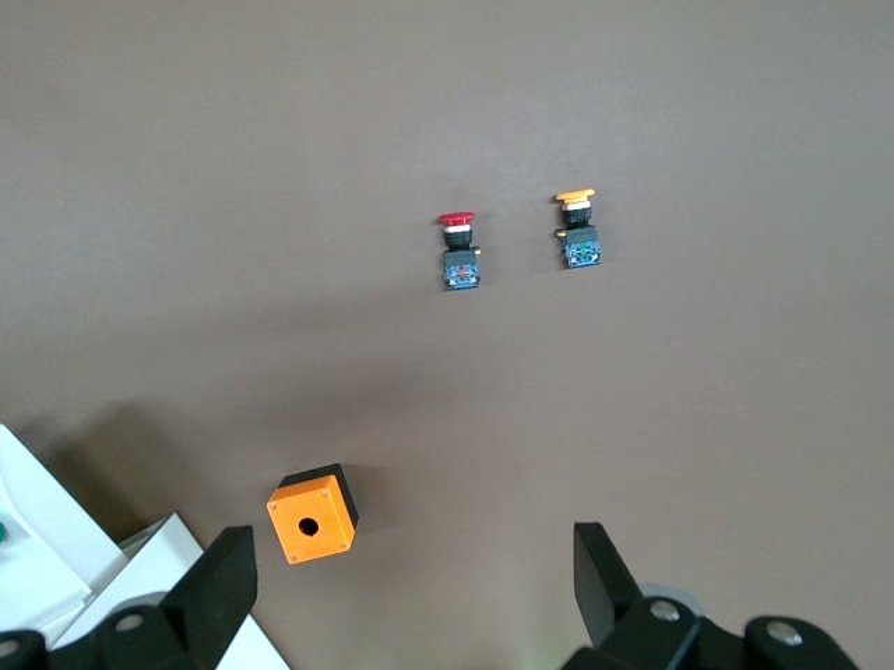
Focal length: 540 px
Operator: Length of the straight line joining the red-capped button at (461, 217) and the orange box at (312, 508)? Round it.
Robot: Roughly 0.35 metres.
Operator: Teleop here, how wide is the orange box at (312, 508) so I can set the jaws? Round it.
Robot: Roughly 0.09 metres.
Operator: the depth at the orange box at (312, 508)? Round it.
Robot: Roughly 0.58 metres.
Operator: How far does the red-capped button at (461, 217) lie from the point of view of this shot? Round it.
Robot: Roughly 0.55 metres.
